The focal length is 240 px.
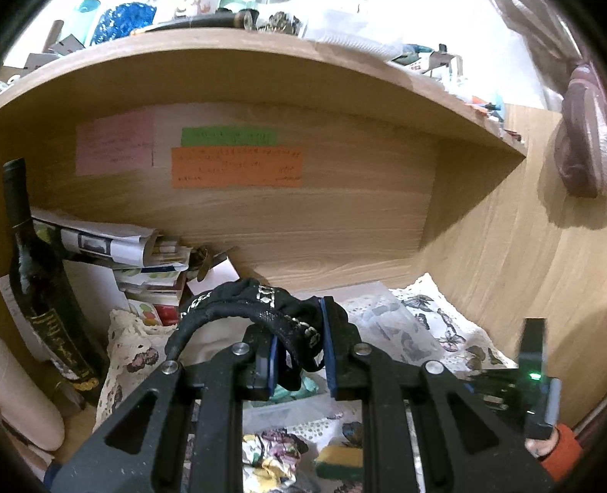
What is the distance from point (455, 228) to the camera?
42.7 centimetres

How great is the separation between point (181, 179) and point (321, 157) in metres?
0.224

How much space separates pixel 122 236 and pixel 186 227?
0.148 m

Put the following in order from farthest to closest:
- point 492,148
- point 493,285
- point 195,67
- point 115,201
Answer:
point 493,285, point 492,148, point 115,201, point 195,67

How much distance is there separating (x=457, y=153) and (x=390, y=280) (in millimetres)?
341

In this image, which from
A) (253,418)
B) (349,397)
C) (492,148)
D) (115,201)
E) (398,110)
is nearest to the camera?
(349,397)

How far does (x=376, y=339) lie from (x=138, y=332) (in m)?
0.346

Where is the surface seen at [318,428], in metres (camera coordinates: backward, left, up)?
(-0.200, -0.017, -0.197)

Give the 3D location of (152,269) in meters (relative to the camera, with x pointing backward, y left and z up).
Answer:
(-0.242, 0.183, -0.028)

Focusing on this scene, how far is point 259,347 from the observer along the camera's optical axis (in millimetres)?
81

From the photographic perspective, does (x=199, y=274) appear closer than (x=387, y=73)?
No

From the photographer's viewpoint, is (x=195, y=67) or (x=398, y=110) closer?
(x=195, y=67)

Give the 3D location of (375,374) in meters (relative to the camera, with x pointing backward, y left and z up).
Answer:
(-0.063, -0.022, -0.040)

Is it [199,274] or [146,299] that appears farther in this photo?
[199,274]

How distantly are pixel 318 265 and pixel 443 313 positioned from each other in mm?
277

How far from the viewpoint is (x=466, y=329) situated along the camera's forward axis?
0.361m

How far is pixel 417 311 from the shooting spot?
1.309 ft

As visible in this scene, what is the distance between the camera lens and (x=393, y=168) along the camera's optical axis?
42.2 centimetres

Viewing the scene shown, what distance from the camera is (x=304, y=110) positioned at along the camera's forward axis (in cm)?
32.3

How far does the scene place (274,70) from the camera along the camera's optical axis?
0.141m

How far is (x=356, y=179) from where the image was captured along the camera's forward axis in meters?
0.407

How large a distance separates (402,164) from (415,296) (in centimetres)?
26.8

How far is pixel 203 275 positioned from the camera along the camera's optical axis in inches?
11.54
